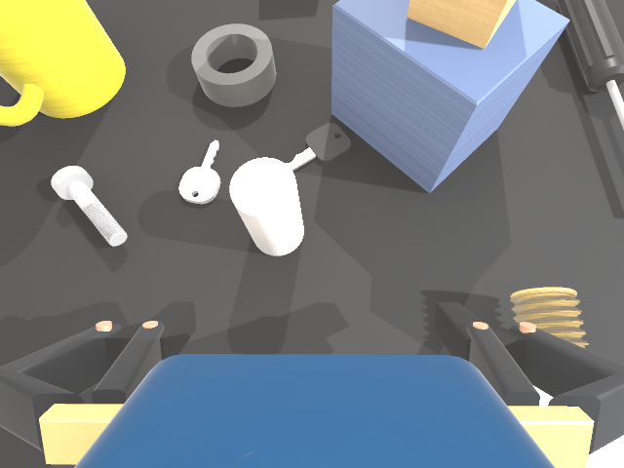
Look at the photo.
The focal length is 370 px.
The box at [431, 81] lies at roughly 151 mm from the camera.
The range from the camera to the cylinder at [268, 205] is 152 mm.
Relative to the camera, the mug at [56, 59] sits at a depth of 204 mm.
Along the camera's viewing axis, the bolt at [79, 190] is 203 mm out.
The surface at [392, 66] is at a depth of 162 mm.
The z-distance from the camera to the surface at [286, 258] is 199 mm.
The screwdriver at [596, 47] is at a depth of 219 mm.
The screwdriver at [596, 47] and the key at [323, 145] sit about 170 mm from each other.
